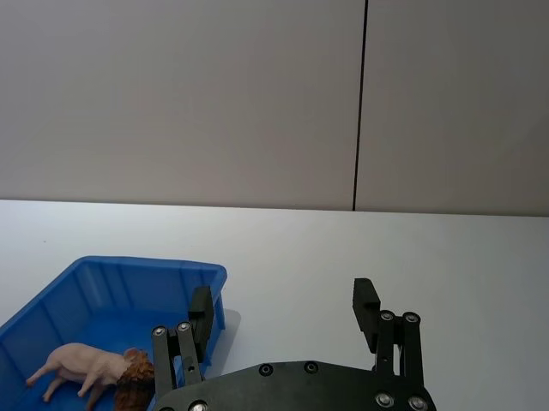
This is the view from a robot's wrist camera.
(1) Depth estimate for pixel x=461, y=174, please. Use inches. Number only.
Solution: 21.1
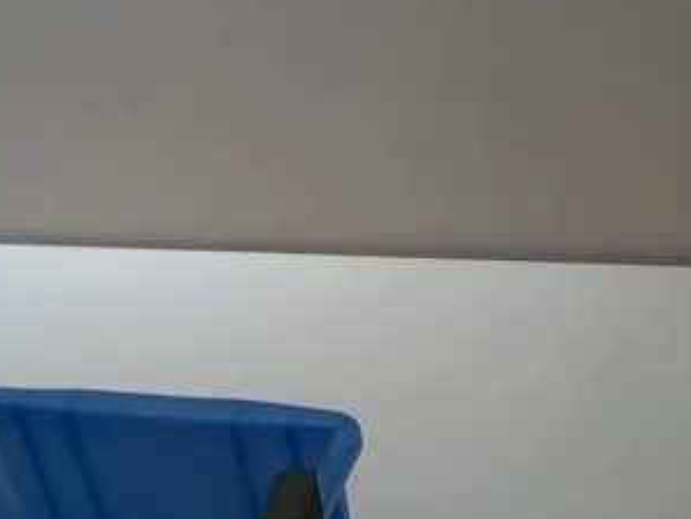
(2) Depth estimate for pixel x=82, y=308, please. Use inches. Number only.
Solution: 24.3
